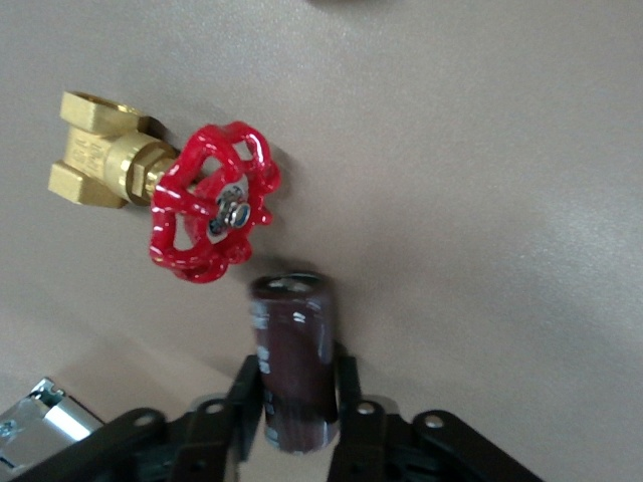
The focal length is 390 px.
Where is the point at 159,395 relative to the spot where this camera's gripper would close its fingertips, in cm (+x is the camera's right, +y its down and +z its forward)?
(-6.4, 0.5, 0.9)

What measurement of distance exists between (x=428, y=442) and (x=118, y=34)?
166 mm

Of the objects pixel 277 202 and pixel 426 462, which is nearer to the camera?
pixel 426 462

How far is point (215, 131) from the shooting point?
10.3 centimetres

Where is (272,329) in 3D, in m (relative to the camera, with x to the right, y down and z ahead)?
(-0.018, 0.029, 0.132)

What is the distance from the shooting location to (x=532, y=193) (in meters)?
0.138

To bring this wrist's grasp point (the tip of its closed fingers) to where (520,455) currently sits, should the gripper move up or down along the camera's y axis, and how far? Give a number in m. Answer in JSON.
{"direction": "down", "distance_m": 0.028}

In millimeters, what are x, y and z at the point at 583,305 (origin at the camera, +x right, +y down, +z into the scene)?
(98, 23, 146)

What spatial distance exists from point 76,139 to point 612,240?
18.8 cm

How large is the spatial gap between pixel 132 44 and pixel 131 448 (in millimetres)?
130

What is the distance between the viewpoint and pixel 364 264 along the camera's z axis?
0.150 meters

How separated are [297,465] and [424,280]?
0.342 ft

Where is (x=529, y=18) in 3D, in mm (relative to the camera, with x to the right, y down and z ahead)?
(66, -73, 124)

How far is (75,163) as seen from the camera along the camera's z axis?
127 millimetres

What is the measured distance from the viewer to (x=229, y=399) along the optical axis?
0.126m

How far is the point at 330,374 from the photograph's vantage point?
14.2 centimetres

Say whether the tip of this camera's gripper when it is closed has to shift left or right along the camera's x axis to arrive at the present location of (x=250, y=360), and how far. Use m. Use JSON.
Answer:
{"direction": "left", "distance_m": 0.019}

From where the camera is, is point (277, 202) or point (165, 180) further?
point (277, 202)

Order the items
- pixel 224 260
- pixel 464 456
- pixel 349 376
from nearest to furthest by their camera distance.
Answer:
pixel 464 456 → pixel 224 260 → pixel 349 376

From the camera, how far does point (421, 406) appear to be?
16.3 cm

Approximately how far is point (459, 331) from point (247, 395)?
84 mm

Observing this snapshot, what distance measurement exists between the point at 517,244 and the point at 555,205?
0.018 metres

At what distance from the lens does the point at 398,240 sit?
0.480 ft

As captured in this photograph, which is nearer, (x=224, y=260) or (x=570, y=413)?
(x=224, y=260)

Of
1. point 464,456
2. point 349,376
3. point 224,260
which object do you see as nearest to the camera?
point 464,456

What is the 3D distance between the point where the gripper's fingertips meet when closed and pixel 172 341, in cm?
5.9

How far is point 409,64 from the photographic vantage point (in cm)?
13.1
